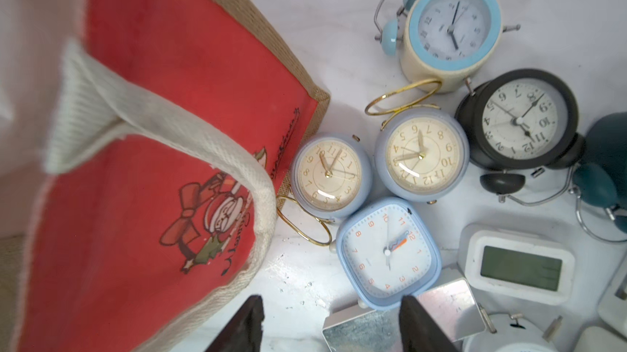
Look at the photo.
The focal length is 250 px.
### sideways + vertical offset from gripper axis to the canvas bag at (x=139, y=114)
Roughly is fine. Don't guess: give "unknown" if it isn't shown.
71 mm left and 65 mm up should do it.

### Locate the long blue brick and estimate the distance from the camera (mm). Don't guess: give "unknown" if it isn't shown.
unknown

